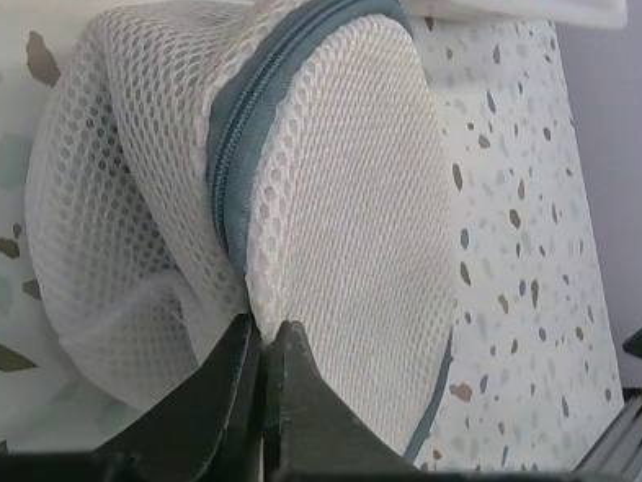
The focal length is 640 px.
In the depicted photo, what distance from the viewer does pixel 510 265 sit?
0.520 m

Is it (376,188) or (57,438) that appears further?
(57,438)

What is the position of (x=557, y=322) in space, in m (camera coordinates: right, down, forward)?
(0.213, 0.073, 0.580)

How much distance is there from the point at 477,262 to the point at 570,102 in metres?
0.366

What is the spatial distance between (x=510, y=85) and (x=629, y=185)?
238 millimetres

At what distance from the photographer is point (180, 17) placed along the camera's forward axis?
15.9 centimetres

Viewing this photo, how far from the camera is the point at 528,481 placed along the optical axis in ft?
0.110

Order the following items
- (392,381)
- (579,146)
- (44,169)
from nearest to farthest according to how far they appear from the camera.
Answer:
(44,169) < (392,381) < (579,146)

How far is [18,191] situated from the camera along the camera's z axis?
0.216 metres

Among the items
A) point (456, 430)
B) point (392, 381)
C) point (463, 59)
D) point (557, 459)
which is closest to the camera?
point (392, 381)

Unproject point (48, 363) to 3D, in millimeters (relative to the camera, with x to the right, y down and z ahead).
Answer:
(-94, 42, 217)

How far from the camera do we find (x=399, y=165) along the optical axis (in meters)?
0.202

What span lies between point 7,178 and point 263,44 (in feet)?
0.397

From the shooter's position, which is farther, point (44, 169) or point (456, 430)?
point (456, 430)

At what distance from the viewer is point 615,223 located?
727mm

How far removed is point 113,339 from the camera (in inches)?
7.26

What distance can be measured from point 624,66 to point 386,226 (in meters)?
0.621

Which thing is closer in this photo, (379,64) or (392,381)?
(379,64)

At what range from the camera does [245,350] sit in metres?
0.118

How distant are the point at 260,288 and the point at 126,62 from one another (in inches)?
2.57

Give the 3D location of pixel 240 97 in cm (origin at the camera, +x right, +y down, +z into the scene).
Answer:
(-1.7, -3.0, 13.4)

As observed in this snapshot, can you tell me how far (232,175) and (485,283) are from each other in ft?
1.245

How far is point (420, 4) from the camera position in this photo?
0.362 meters
